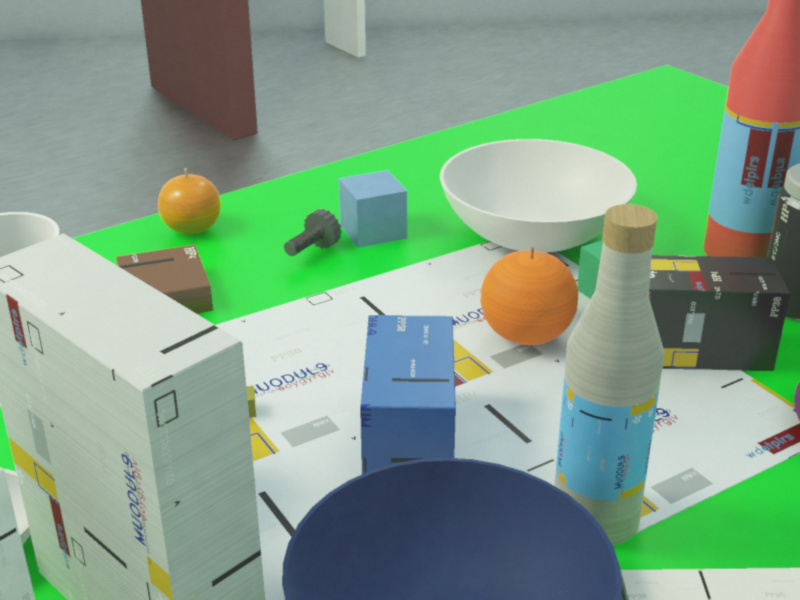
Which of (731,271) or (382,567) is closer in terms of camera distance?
(382,567)

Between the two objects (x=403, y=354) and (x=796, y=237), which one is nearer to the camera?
(x=403, y=354)

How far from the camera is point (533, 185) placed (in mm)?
1177

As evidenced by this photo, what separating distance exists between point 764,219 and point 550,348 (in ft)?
0.84

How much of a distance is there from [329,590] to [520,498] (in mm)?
135

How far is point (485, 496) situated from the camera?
2.372ft

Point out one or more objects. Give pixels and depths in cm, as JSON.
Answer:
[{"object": "cube", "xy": [373, 208], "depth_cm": 108.7}]

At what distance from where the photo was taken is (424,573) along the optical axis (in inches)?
28.05

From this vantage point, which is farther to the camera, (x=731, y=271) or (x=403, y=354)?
(x=731, y=271)

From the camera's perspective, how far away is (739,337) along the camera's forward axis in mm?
901

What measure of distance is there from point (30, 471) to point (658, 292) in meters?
0.49

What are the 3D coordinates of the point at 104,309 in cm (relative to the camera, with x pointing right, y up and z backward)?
(-15.1, -0.5, -56.8)

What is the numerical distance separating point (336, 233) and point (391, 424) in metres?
0.36

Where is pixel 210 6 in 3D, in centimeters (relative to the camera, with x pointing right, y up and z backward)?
(-49.9, 77.3, -293.3)

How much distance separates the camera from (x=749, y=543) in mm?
746

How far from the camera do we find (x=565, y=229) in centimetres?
102.5

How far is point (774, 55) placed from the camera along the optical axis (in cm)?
96.6

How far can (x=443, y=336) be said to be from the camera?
828 millimetres
